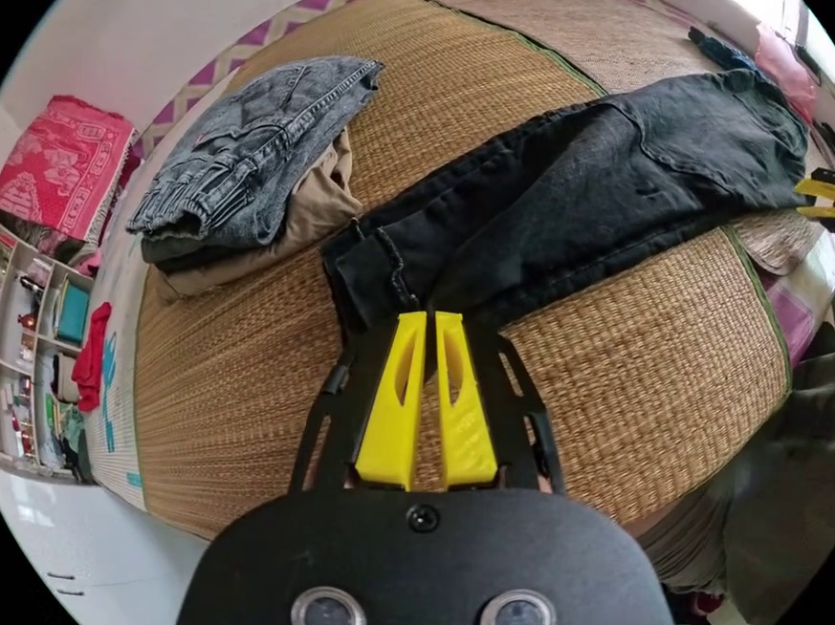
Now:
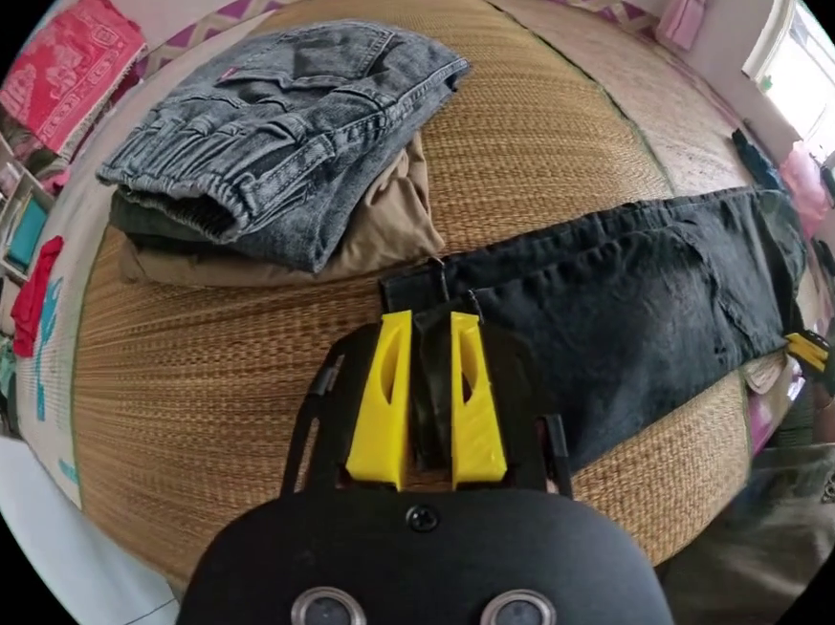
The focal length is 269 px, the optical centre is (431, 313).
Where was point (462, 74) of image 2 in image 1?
[374, 73]
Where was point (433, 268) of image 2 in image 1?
[352, 224]
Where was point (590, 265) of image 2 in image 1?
[485, 175]
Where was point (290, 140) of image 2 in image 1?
[225, 168]
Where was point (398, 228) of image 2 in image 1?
[317, 202]
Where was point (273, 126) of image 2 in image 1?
[215, 164]
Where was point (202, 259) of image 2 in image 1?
[207, 267]
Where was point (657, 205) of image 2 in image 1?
[571, 109]
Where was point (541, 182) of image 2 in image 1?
[447, 130]
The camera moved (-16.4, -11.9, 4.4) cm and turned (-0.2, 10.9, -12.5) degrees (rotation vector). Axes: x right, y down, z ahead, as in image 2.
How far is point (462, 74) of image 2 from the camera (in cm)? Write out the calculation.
In image 1: (374, 73)
Lens distortion: too large to triangulate
Depth ~ 42.8 cm
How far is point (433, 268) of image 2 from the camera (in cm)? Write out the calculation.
In image 1: (352, 224)
Lens distortion: small
Corrected for the turn = (352, 224) rotated by (0.2, -10.9, 12.5) degrees = (316, 195)
Disparity in x = 316 - 433 = -117 px
Pixels from centre = 316 - 431 = -115 px
Depth = (focal length * move right - pixels from centre * move ahead) / disparity = (269 * (-16.4) - (-115) * 4.4) / (-117) = (-4411.6 - (-506)) / (-117) = -3905.6 / (-117) = 33.4 cm
